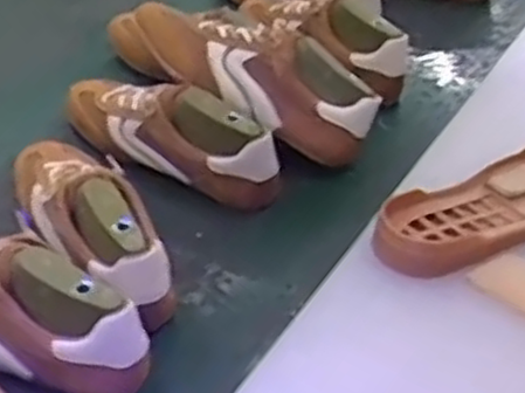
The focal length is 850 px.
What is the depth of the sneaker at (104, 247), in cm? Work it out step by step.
Edge pixels: (20, 151), (176, 307)
Actual size across the view: about 19.5 cm
Size in the image = sqrt((176 - 20)^2 + (307 - 151)^2) = 221 px
Depth = focal length * actual size / size in the image = 850 * 19.5 / 221 = 75.0 cm
